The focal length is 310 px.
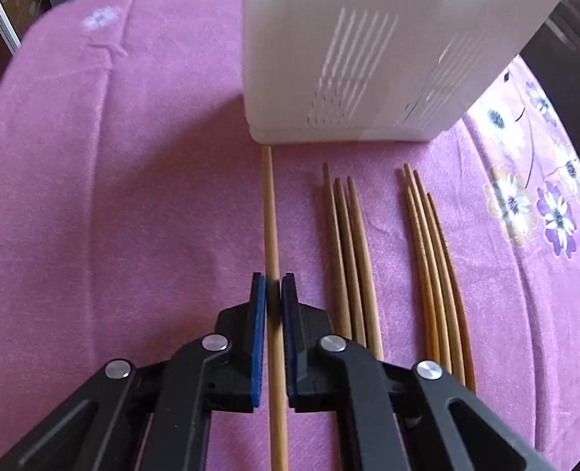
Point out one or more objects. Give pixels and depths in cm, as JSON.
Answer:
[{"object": "white slotted utensil holder", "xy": [376, 29], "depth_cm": 9.5}]

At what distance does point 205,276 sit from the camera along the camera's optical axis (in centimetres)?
14.8

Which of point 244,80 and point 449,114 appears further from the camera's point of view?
point 449,114

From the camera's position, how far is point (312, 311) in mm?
99

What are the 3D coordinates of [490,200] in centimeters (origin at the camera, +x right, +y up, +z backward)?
(14.6, 2.2, -18.9)

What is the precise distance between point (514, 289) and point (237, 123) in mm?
217

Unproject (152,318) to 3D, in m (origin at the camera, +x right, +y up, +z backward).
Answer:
(-0.066, -0.042, -0.137)

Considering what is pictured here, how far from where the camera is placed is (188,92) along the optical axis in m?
0.177

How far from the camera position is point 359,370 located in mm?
69

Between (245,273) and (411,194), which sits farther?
(411,194)

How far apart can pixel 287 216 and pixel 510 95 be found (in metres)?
0.279

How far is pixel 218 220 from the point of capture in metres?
0.157

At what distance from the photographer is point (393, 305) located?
158 mm

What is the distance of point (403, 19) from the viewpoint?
0.089 metres

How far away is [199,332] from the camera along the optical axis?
0.139 meters

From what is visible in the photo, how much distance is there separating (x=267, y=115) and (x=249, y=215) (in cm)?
5.2

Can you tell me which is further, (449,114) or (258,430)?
(449,114)

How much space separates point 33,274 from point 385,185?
0.704ft
